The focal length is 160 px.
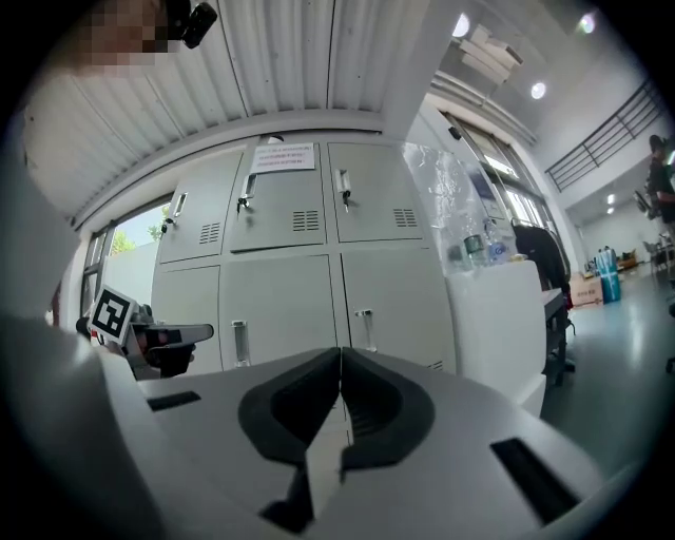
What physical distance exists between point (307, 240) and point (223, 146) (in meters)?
1.57

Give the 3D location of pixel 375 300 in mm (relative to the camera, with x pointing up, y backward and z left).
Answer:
(-73, -377, -86)

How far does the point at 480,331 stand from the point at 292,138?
1705mm

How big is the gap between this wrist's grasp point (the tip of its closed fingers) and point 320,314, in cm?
26.1

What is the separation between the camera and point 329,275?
1.269 ft

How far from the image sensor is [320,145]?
1.652 ft

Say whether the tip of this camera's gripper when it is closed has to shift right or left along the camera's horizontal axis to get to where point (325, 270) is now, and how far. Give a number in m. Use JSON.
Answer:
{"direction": "left", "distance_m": 0.029}

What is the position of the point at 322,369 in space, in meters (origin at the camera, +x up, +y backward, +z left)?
(-0.056, -0.081, 0.010)

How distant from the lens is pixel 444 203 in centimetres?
54.1

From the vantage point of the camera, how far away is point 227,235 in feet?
1.28

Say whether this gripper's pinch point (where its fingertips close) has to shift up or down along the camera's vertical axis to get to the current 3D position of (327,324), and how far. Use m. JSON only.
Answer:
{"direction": "down", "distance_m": 0.072}

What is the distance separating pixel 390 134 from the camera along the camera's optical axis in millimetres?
1182

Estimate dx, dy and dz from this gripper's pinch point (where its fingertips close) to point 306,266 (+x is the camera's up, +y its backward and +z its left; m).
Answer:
(0.062, -0.279, 0.076)

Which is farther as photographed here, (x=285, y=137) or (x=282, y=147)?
(x=285, y=137)

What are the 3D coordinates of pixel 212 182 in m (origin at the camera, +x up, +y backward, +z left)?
(0.306, -0.429, 0.448)

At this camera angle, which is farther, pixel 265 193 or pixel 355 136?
pixel 355 136

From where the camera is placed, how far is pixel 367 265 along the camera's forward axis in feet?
1.31

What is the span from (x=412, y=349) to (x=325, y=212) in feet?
1.41

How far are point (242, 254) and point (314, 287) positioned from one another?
213 mm

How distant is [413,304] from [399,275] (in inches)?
3.27

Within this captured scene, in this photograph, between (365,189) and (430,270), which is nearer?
(430,270)

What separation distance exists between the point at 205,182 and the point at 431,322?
0.85m

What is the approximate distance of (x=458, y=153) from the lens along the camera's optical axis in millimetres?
1319

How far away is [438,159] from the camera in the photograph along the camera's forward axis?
25.05 inches

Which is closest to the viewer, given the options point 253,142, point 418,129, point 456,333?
point 456,333

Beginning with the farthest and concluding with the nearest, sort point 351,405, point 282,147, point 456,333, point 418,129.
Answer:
1. point 418,129
2. point 282,147
3. point 456,333
4. point 351,405

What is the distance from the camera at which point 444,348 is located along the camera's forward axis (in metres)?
0.36
